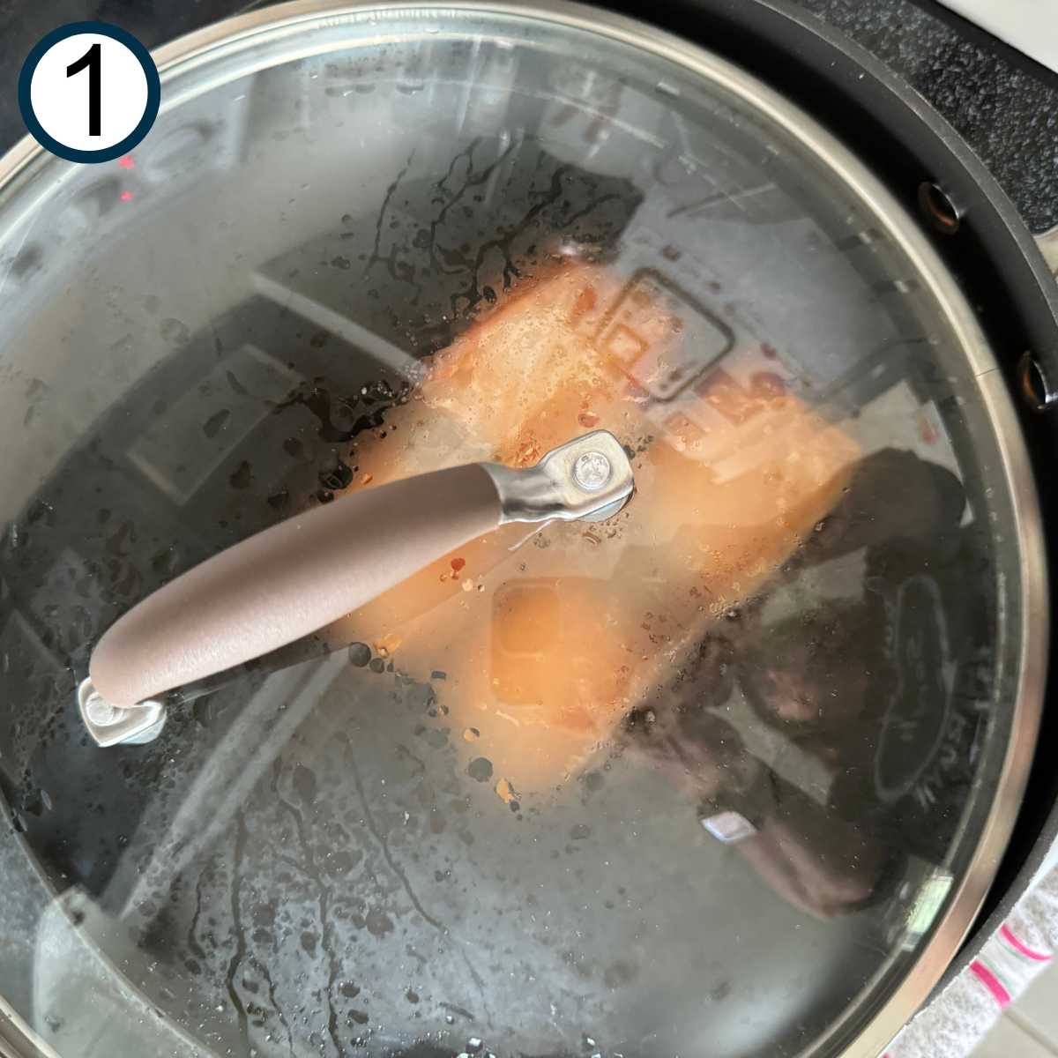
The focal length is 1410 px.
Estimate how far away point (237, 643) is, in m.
0.331
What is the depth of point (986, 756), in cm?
39.5
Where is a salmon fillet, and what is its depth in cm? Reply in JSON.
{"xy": [617, 572], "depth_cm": 38.5}
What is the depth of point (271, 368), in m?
0.400
